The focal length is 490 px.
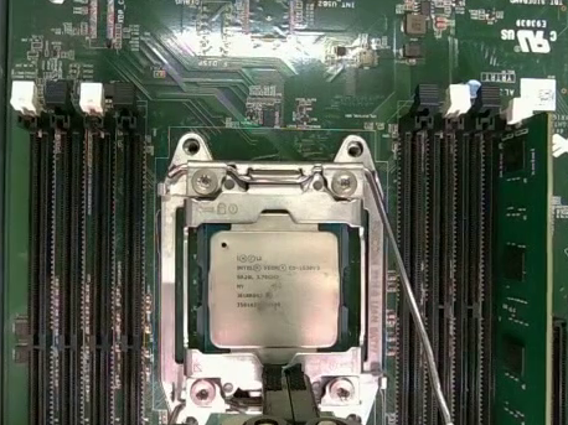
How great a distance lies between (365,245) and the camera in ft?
0.56

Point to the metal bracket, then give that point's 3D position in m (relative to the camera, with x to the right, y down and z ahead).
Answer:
(176, 289), at (-0.037, 0.026, 0.165)

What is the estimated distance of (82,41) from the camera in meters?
0.17

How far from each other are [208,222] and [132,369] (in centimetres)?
5.7

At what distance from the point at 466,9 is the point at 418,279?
0.10 m

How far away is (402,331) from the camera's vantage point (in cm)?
17.3

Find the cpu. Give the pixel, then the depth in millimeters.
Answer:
(273, 289), 163 millimeters

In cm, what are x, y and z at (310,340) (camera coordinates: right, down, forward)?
(0.9, 4.3, 16.4)

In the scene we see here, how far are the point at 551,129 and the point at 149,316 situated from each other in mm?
139

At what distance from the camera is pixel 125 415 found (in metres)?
0.16

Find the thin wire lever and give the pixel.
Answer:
(418, 322)

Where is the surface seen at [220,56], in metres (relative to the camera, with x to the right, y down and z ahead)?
(-0.022, -0.054, 0.171)

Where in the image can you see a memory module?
(522,289)

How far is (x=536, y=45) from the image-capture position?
0.18 metres

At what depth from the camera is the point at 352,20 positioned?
0.18 m

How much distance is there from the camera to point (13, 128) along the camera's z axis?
16.1 cm

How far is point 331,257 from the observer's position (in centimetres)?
16.5
